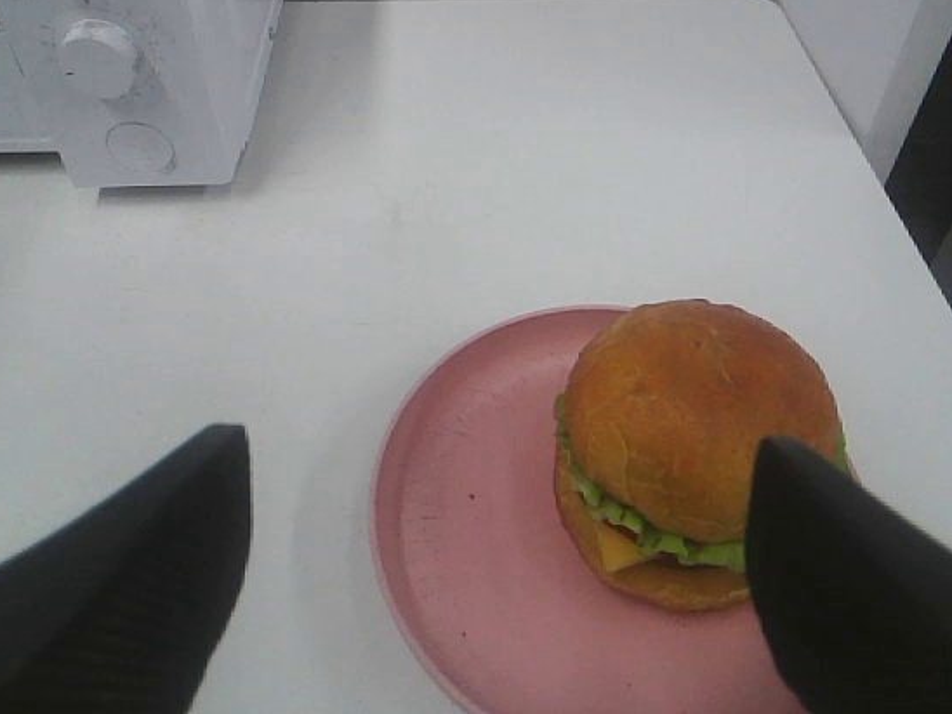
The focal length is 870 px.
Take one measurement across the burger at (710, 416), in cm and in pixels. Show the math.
True size ≈ 11.7 cm
Endpoints: (591, 567), (779, 330)
Size in the image = √((779 - 591)² + (567 - 330)²) = 303 px
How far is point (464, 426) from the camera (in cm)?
40.5
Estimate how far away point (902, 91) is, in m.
0.558
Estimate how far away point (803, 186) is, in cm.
54.5
